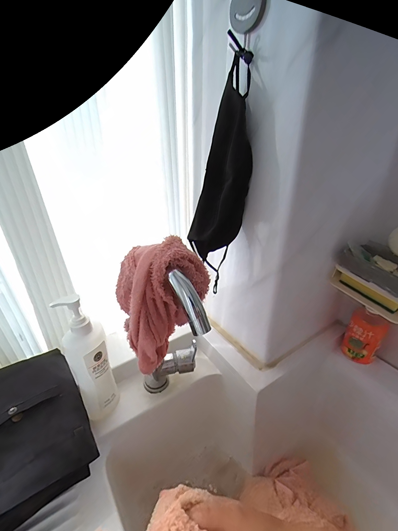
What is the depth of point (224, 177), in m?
0.400
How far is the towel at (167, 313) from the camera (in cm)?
37.6
